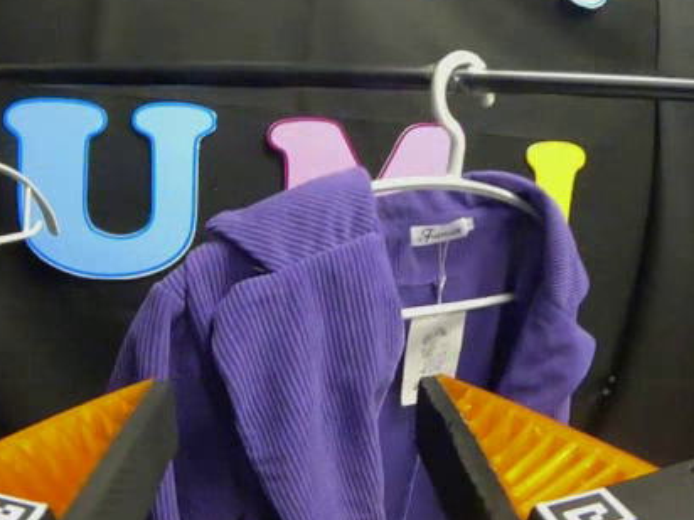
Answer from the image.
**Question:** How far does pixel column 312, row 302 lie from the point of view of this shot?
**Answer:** Roughly 27.7 cm.

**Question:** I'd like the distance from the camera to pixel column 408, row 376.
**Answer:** Pixel column 408, row 376 sits about 39.5 cm away.

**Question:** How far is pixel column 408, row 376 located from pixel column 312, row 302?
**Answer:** Somewhere around 15.4 cm.

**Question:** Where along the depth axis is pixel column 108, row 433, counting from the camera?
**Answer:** Around 11.9 cm.

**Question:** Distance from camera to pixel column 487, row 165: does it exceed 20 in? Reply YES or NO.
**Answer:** YES

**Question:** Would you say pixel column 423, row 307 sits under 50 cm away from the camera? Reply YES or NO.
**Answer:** YES

